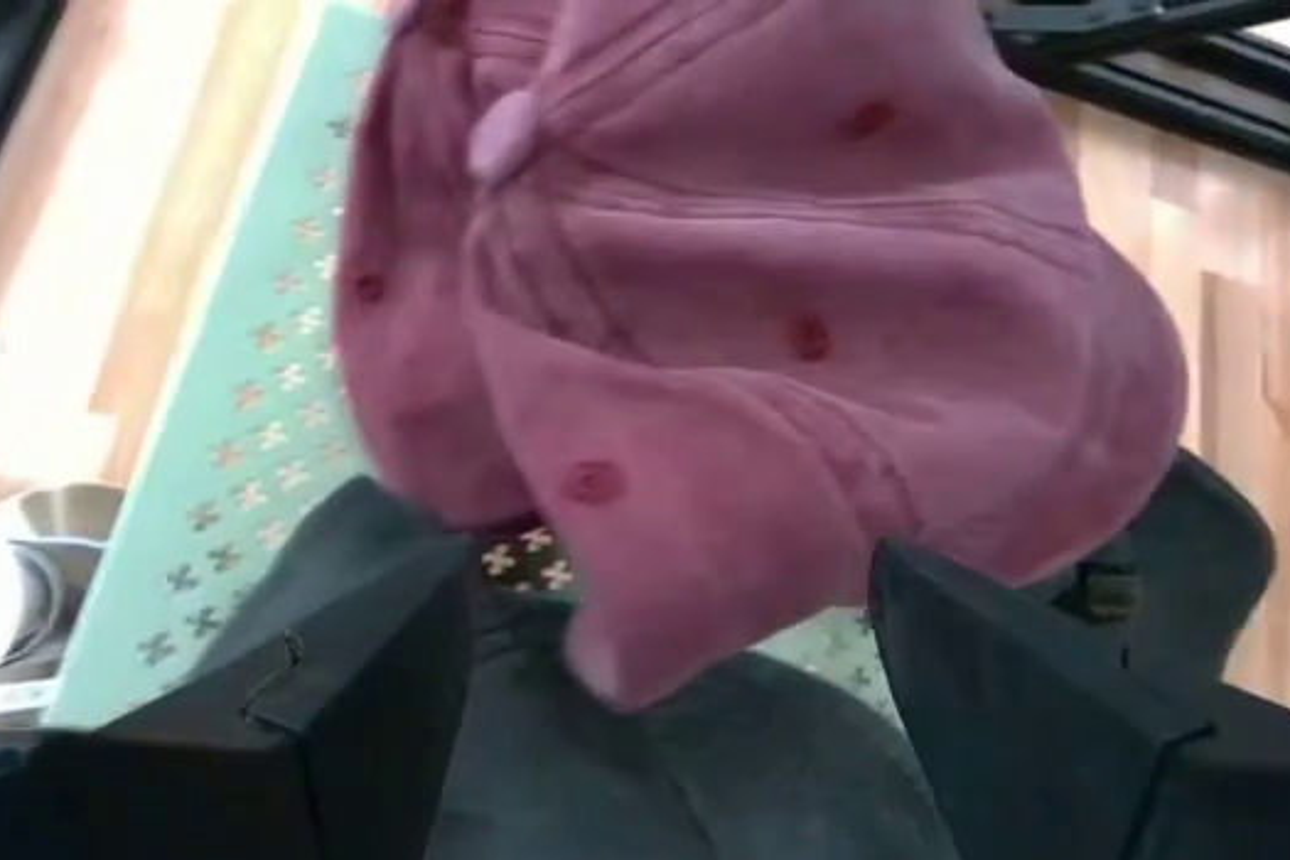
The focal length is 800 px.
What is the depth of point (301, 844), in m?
0.06
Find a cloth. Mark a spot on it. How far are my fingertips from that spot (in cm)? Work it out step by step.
Where the fingertips would meet: at (678, 589), depth ~ 11.0 cm
Cloth: at (755, 332), depth ~ 16.4 cm
Forward = object depth - fingertip depth = 16.4 - 11.0 = 5.4 cm
Right of the fingertips ~ 2.1 cm
Down from the fingertips ~ -4.3 cm
Straight-line distance = sqrt(forward**2 + right**2 + down**2) = sqrt(5.4**2 + 2.1**2 + (-4.3)**2) = 7.2 cm
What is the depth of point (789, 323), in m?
0.16
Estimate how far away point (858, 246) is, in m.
0.16
